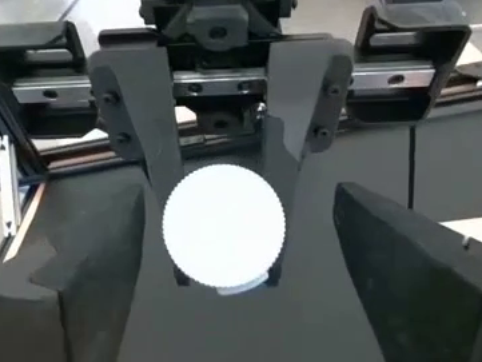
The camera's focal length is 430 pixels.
Q1. How much jaw opening does the cap near 223,226 require? Report lengths in cm.
A1. Roughly 3 cm

Q2. distance from camera to the cap near 223,226? Report lengths in cm.
A2. Roughly 10 cm

